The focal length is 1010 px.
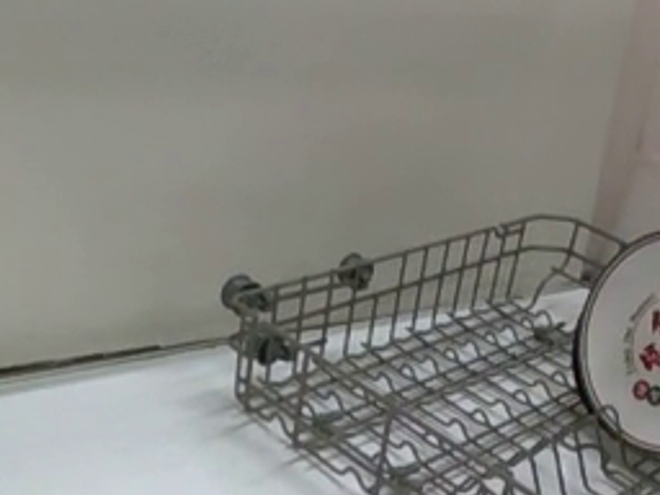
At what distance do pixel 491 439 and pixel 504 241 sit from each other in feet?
0.913

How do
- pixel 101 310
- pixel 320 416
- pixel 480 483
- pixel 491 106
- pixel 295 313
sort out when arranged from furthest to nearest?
pixel 491 106, pixel 295 313, pixel 101 310, pixel 320 416, pixel 480 483

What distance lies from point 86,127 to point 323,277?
0.711 feet

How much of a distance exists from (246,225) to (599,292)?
0.999 ft

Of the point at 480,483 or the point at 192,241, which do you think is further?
the point at 192,241

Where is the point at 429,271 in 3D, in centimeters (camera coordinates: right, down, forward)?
(10.0, 2.5, 101.1)

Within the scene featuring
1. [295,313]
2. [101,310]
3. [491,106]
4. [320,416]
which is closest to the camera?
[320,416]

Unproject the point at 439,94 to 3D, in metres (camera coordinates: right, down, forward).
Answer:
(0.102, -0.139, 0.952)

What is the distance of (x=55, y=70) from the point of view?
761 millimetres

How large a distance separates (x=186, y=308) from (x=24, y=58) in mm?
244

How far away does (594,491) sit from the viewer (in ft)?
2.430

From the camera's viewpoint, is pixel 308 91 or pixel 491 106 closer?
pixel 308 91

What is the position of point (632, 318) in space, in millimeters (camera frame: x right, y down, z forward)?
(241, 55, 785)

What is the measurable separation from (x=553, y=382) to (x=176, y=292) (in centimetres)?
33.5

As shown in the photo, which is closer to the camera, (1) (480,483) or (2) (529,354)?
(1) (480,483)

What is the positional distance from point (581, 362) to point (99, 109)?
41.8 centimetres

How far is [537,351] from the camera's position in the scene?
93.0cm

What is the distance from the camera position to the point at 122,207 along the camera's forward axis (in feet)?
2.705

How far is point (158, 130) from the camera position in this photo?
0.817m

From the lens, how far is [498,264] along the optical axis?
3.333 feet

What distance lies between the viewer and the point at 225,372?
841mm

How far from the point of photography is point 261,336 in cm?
80.7

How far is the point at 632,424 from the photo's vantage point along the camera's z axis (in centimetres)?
78.4
